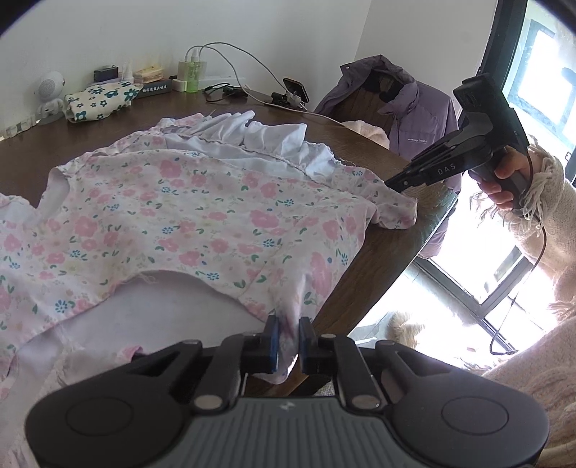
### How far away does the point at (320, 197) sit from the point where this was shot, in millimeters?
272 millimeters.

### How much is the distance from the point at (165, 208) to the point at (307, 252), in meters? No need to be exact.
0.14 meters.

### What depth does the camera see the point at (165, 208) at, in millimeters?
228 millimeters.

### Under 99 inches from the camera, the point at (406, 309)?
Yes.

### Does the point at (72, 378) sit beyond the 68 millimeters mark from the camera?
Yes.

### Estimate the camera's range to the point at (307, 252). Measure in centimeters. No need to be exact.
19 centimeters.

